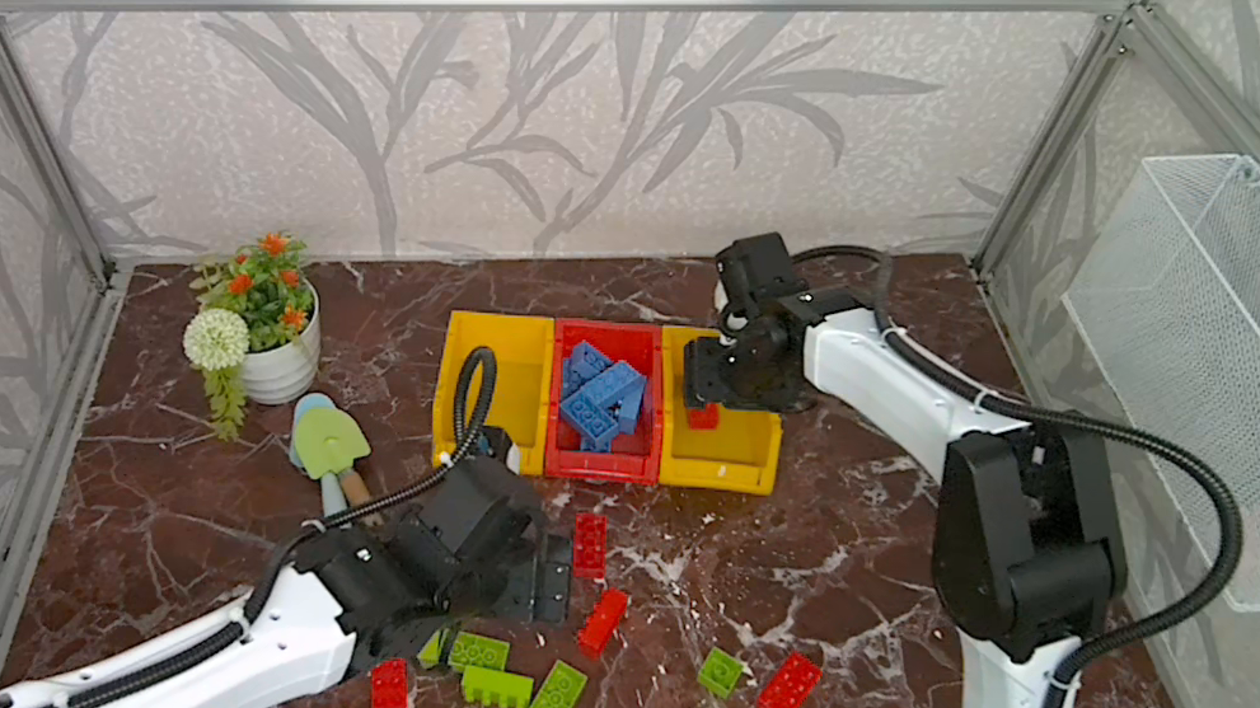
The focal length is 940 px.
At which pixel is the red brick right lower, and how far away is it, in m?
(790, 687), 0.860 m
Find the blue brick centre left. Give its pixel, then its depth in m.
(593, 425), 1.014 m
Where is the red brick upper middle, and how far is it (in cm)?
(590, 533), 96.4 cm
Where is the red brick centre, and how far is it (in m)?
(602, 623), 0.893 m
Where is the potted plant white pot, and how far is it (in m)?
(254, 332), 0.985 m
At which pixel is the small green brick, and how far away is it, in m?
(720, 671), 0.873 m
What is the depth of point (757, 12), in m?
1.016
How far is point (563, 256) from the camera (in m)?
1.265
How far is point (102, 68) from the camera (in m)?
1.048
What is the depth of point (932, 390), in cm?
61.7
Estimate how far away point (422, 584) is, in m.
0.611
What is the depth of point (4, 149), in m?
1.058
